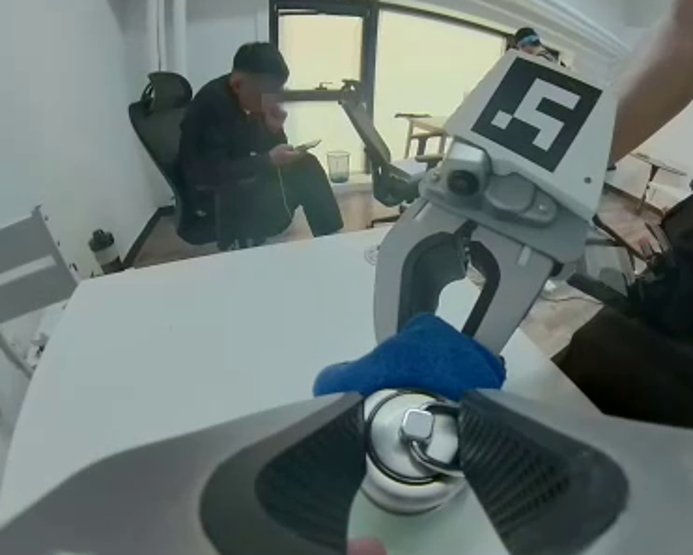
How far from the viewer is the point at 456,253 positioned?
0.162 m

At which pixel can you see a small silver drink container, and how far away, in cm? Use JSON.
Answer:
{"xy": [410, 447], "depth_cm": 10.8}

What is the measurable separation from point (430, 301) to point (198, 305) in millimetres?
299

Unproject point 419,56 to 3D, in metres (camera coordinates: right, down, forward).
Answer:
(0.579, -2.004, 2.058)

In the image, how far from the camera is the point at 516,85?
0.105m

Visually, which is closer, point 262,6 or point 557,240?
point 557,240

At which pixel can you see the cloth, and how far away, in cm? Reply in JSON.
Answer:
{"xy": [413, 363], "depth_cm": 11.5}

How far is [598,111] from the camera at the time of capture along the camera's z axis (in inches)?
3.23

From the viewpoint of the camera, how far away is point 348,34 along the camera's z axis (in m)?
1.898

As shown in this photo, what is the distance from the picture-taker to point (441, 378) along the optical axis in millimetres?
109

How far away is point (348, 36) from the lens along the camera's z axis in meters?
1.909

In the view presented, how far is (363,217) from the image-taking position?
211.6 cm

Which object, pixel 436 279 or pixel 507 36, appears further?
pixel 507 36

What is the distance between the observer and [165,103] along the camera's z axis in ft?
3.236

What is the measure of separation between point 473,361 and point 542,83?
140mm

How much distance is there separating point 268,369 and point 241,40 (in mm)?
2359

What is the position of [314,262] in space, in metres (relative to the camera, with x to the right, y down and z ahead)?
(-0.047, -0.022, 0.423)

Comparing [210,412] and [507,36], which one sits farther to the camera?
[507,36]

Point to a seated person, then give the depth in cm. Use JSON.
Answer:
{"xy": [249, 156], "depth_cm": 102.7}

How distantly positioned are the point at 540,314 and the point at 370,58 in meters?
2.362
